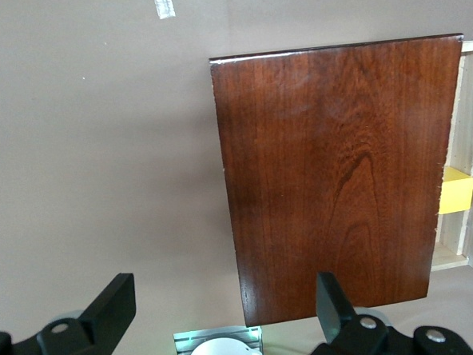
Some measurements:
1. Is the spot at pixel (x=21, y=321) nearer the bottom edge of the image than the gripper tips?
yes
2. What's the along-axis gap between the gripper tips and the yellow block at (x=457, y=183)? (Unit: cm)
25.3 centimetres
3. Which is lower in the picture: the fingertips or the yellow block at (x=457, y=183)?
the fingertips
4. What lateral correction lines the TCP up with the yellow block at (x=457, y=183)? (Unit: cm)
right 29.5 centimetres
